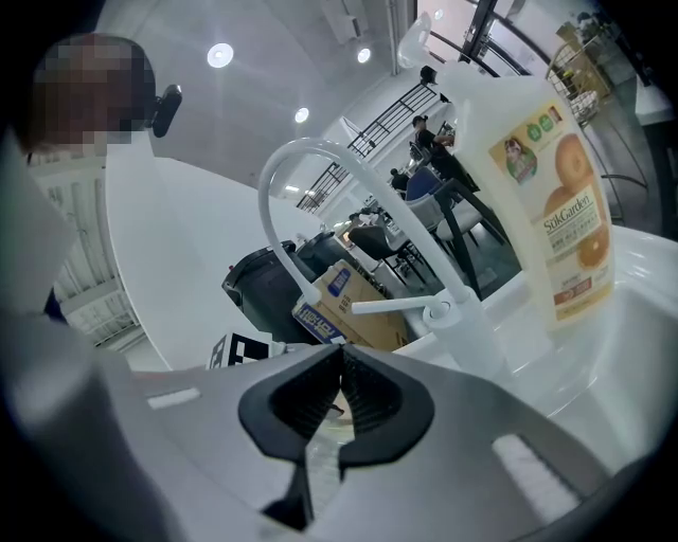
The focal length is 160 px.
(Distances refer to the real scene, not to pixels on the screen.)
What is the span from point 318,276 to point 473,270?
94.4 cm

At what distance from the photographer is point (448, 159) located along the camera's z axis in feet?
6.386

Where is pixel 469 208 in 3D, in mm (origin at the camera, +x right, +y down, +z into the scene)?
(646, -295, 654)

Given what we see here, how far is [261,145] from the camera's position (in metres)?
3.948

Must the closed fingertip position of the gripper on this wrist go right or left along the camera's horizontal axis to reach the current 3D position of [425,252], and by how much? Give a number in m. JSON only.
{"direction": "right", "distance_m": 0.073}

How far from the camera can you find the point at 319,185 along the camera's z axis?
17.970ft

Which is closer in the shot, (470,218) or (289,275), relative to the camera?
(470,218)

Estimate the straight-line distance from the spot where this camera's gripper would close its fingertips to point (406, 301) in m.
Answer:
0.078

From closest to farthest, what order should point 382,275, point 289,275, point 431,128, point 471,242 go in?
point 289,275, point 471,242, point 382,275, point 431,128

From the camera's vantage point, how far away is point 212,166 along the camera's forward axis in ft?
11.231

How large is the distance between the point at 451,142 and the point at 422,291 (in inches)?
97.14

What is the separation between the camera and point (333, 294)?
73.4 centimetres

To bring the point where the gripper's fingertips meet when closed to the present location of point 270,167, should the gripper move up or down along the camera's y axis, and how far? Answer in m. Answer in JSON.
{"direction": "up", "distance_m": 0.166}

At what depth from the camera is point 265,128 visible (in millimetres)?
3557

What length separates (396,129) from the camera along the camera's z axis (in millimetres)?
4137

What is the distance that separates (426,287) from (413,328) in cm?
45.9

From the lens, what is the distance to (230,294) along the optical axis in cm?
71.3

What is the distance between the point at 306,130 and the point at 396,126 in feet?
9.935

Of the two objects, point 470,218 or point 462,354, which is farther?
point 470,218

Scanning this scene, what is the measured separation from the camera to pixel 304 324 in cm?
65.9

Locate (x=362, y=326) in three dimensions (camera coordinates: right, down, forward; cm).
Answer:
(9.8, 28.0, 71.2)

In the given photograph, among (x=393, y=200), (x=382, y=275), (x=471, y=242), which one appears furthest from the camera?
(x=382, y=275)

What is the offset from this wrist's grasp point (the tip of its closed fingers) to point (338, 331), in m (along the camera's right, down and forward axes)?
(-0.007, 0.220, 0.530)

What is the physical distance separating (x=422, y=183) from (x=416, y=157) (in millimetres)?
1451

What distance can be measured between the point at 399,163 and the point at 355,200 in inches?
80.22

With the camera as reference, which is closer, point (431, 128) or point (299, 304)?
point (299, 304)

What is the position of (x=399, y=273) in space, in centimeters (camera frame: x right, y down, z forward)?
(72.1, 9.1, 191.6)
